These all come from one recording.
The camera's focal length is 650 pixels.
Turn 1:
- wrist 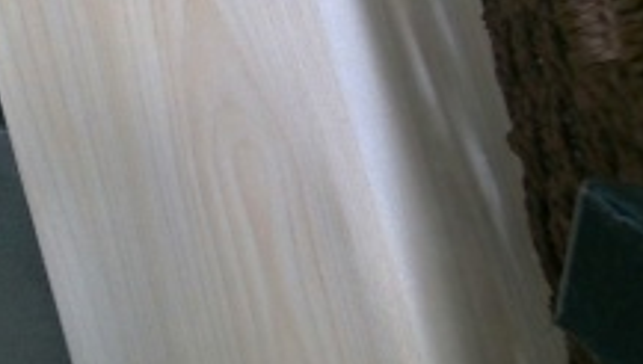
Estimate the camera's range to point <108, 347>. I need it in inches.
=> 7.9in
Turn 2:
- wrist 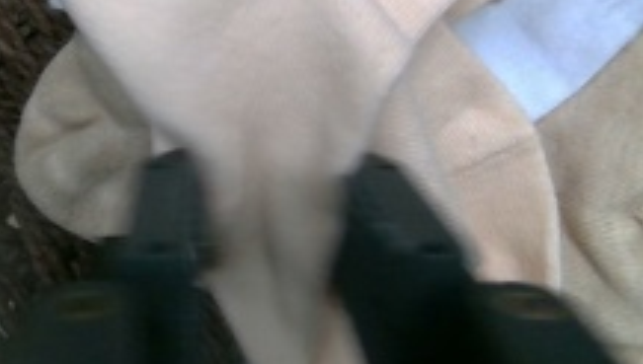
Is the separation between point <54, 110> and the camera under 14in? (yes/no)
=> yes
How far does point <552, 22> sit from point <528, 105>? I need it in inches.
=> 0.7in
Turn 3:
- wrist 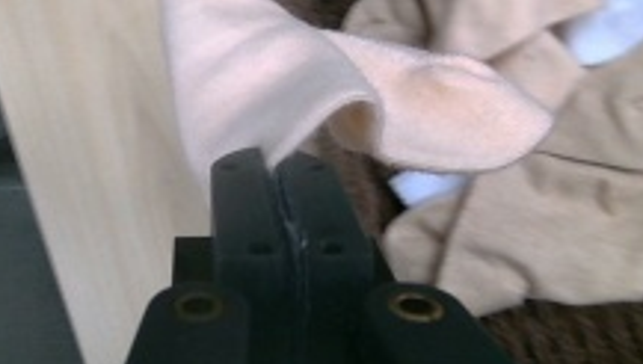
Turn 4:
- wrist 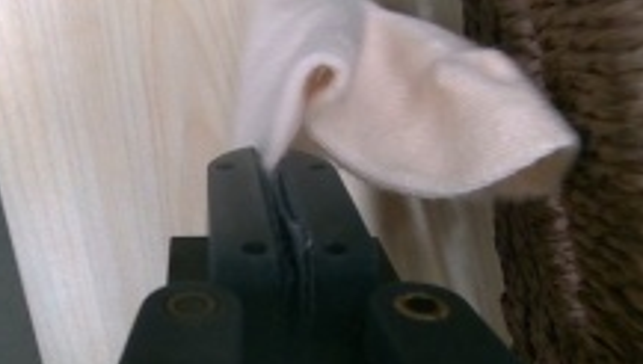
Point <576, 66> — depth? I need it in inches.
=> 4.0in
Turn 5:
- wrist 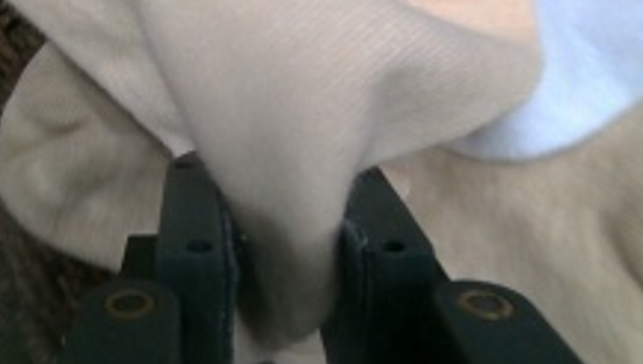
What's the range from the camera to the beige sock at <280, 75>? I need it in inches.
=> 3.3in
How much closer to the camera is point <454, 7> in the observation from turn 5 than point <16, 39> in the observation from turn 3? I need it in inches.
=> 8.7in
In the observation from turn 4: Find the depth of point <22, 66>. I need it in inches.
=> 7.7in
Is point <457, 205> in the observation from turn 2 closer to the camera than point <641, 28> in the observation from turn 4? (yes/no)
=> no
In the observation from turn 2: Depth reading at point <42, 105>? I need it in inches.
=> 5.6in
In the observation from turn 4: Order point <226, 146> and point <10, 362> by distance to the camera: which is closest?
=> point <226, 146>
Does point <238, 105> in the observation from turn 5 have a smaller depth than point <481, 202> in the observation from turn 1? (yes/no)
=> yes
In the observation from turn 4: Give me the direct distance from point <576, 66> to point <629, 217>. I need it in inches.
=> 0.9in
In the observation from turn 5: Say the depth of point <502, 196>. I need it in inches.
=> 4.9in
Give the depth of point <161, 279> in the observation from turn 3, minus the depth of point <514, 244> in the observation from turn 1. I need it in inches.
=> 4.6in
